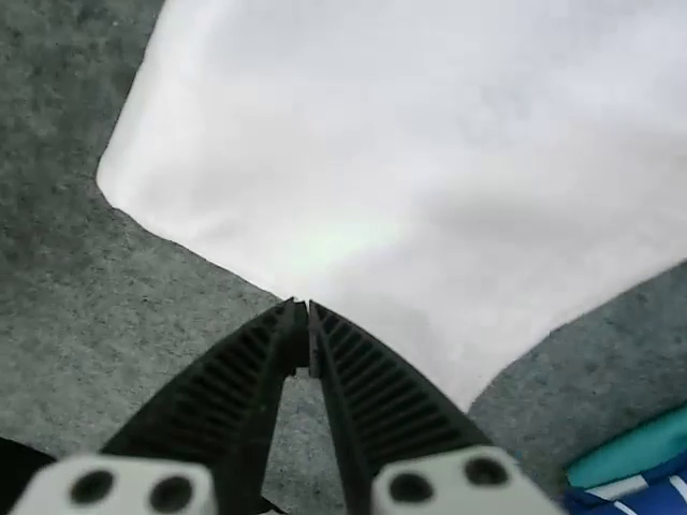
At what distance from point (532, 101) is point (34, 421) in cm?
27.7

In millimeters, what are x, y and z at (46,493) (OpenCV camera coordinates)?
(-42, 35, 70)

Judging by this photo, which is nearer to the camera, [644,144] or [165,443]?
[165,443]

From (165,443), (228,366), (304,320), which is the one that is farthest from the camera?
(304,320)

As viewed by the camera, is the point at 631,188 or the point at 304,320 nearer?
the point at 304,320

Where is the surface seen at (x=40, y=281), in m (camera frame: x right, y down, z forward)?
(-0.126, 0.013, 0.208)

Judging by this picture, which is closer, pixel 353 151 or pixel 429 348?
pixel 353 151

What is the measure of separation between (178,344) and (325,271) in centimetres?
8.2

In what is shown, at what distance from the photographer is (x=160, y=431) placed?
8.7 centimetres

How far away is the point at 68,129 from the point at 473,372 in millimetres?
179

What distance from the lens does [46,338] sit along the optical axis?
224 mm

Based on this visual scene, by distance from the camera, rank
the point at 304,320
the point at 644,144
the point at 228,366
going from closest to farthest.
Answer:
the point at 228,366 → the point at 304,320 → the point at 644,144

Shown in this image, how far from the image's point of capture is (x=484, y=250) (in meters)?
0.177

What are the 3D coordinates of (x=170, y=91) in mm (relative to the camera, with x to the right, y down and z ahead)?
(-53, -51, 157)

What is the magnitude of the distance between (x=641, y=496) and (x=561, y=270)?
0.362 ft

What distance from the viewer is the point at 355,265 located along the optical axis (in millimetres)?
182

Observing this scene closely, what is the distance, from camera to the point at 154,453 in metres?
0.082

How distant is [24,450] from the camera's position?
0.882 feet

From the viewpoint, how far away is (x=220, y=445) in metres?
0.085

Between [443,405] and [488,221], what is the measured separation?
9.2cm

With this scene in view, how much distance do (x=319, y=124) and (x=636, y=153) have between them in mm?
102

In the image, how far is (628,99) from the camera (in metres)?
0.149

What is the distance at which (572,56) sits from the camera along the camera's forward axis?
0.144m
